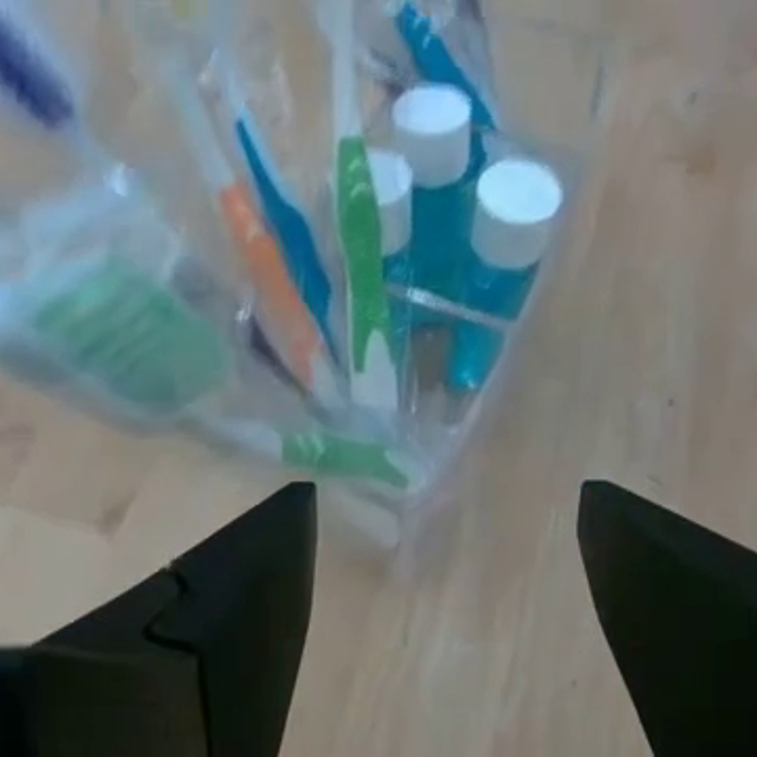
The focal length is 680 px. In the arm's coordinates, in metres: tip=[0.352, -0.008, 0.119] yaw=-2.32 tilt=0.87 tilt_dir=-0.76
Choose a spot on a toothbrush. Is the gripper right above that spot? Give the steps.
Toothbrush: pixel (356, 175)
Where the gripper would land: (411, 641)
Error right in the image ≈ -0.016 m
Error up in the image ≈ 0.094 m
Image right, in the arm's axes = (cos(yaw), sin(yaw)) = (cos(-2.32), sin(-2.32)) = (-0.681, -0.732)
Image up, in the arm's axes = (-sin(yaw), cos(yaw)) = (0.732, -0.681)
Move = error right × image right + error up × image up = -0.016 × (-0.681, -0.732) + 0.094 × (0.732, -0.681) = (0.080, -0.052) m
Target = tip + move = (0.352, -0.008) + (0.080, -0.052) = (0.432, -0.060) m
Distance to move = √(0.080² + (-0.052)²) = 0.095 m
Lined up (within 0.02 m)? 0.095 ≥ 0.02, so no
